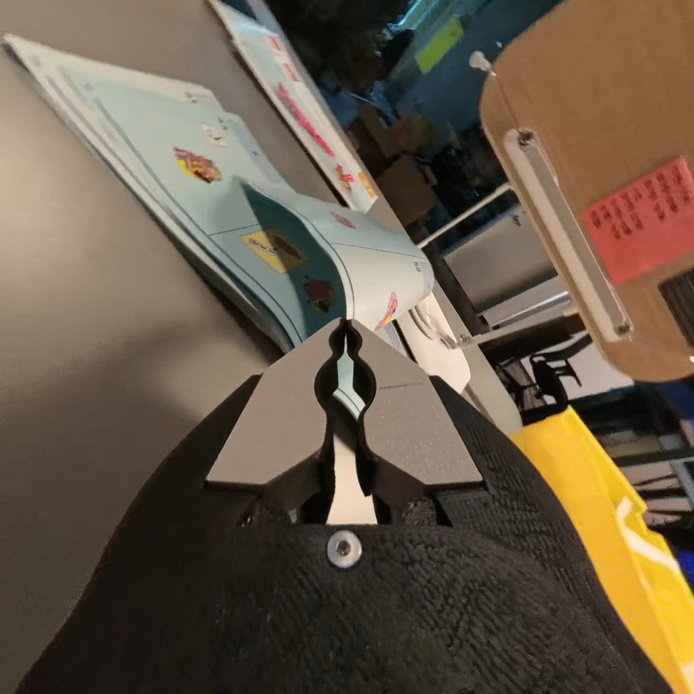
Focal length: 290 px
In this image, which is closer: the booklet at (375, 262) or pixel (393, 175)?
Closer: the booklet at (375, 262)
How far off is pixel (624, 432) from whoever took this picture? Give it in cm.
Approximately 250 centimetres.
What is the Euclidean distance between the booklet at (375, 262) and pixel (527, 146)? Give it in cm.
Close to 18 centimetres.
